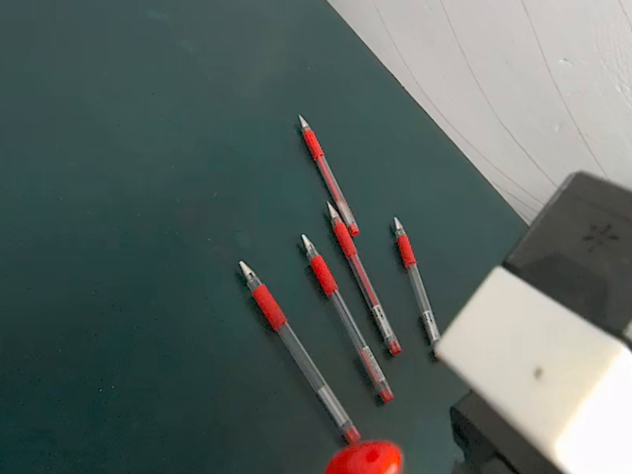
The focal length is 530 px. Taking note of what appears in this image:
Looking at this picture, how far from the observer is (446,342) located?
103mm

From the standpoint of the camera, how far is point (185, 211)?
38.4cm

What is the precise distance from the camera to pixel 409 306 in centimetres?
43.6

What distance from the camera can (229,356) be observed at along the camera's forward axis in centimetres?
33.2

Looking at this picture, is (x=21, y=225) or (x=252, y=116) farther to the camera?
(x=252, y=116)

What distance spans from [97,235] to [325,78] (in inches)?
13.43

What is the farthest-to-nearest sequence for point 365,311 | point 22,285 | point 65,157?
point 365,311 > point 65,157 > point 22,285

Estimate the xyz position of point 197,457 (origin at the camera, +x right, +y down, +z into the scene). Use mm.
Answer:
(-58, 105, 289)

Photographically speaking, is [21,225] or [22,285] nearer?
[22,285]

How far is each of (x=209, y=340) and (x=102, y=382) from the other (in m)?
0.063

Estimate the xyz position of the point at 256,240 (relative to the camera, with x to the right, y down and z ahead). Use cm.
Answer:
(-4.1, 0.1, 39.9)

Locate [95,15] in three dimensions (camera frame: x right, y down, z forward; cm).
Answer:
(-18.7, -18.0, 47.0)

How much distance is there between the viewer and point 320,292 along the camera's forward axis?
0.400m

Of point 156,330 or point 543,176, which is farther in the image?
point 543,176

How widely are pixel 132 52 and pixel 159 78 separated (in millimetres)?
32

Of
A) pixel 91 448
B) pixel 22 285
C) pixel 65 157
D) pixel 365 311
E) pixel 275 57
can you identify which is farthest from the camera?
pixel 275 57

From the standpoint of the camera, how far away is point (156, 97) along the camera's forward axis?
0.442 meters

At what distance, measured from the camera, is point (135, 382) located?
29.7cm

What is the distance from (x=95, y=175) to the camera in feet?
1.203

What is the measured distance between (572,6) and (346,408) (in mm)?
515

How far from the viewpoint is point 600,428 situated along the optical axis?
0.082 meters

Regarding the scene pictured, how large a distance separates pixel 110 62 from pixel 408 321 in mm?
309

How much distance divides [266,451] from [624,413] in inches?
9.86
